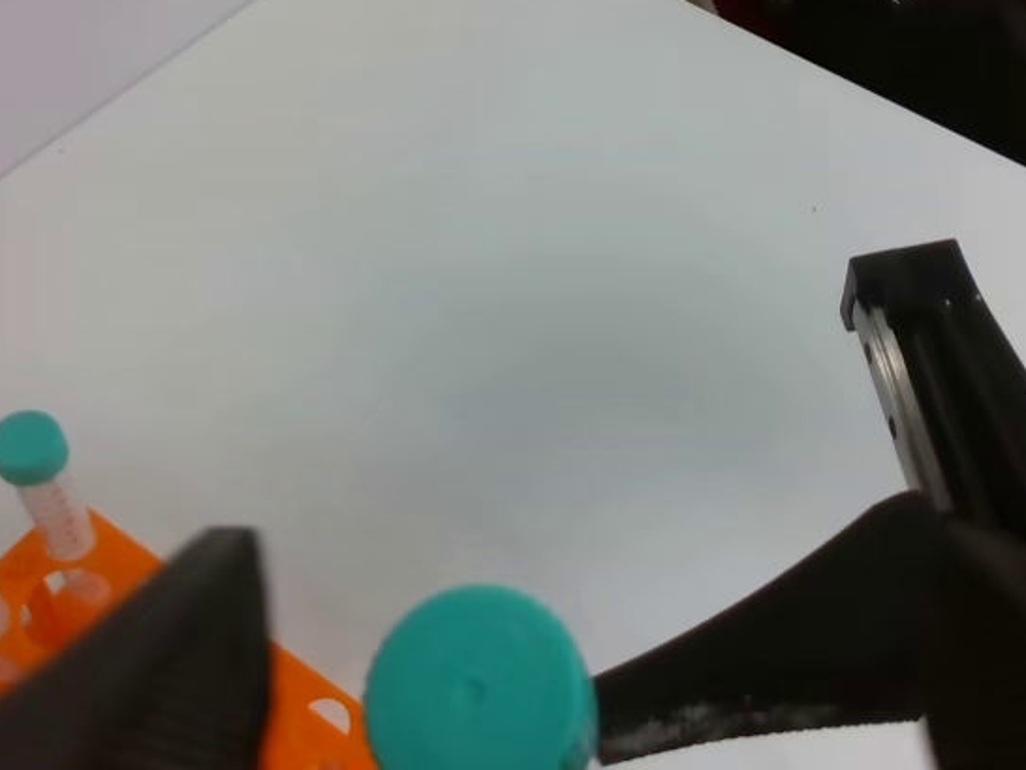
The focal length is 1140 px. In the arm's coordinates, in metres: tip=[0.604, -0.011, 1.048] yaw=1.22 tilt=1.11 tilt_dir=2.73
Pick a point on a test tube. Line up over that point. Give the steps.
Test tube: at (29, 451)
Spot straight below the gripper: below the image
Error right in the image ≈ -0.137 m
Error up in the image ≈ 0.131 m
Image right, in the arm's axes = (cos(yaw), sin(yaw)) = (cos(1.22), sin(1.22)) = (0.344, 0.939)
Image up, in the arm's axes = (-sin(yaw), cos(yaw)) = (-0.939, 0.344)
Move = error right × image right + error up × image up = -0.137 × (0.344, 0.939) + 0.131 × (-0.939, 0.344) = (-0.170, -0.084) m
Target = tip + move = (0.604, -0.011) + (-0.170, -0.084) = (0.434, -0.095) m
Distance to move = √((-0.170)² + (-0.084)²) = 0.190 m
Lined up before moving (within 0.02 m)? 0.190 ≥ 0.02, so no
